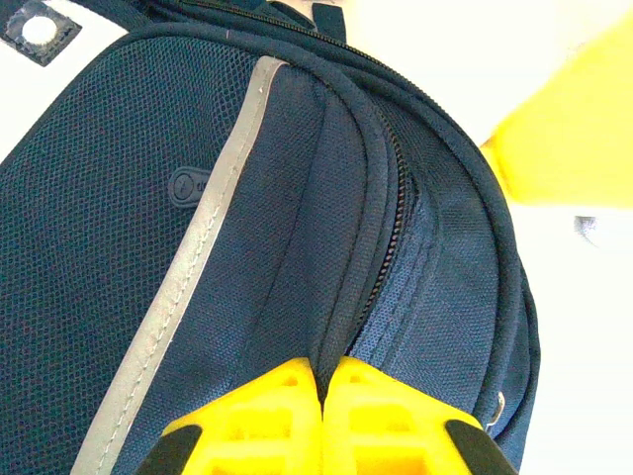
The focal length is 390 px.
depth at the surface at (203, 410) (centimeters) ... 6.8
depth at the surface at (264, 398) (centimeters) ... 7.2
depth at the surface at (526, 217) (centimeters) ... 29.8
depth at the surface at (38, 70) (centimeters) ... 24.4
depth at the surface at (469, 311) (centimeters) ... 11.9
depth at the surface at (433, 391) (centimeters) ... 11.4
